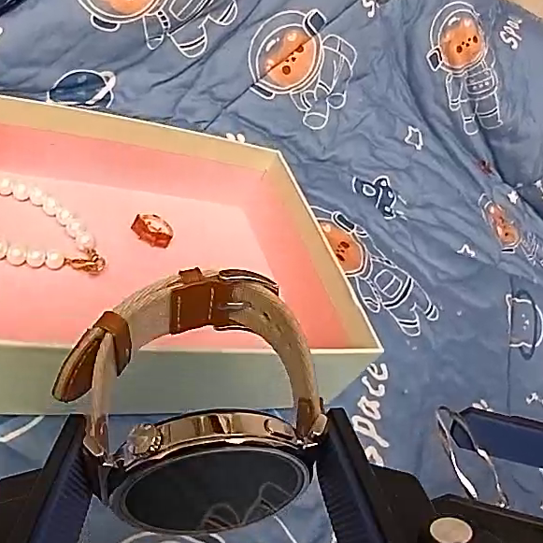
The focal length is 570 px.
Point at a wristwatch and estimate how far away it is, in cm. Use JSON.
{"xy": [218, 470], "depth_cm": 10.1}
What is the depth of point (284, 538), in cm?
22.2
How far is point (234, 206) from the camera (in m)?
0.368
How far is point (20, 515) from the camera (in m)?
0.082
